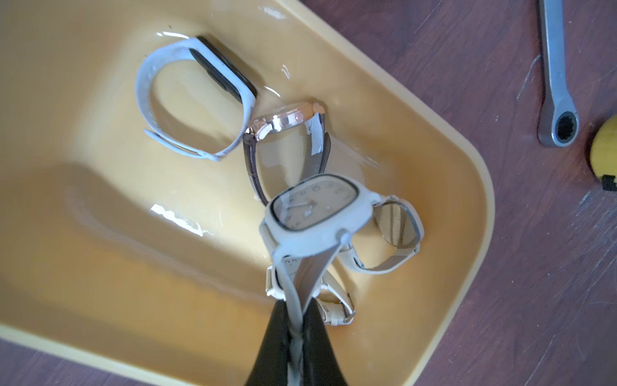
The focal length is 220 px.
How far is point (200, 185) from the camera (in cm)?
14.6
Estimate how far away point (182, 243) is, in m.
0.149
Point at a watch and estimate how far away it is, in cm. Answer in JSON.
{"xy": [193, 49], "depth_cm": 12.5}
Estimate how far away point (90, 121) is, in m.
0.127
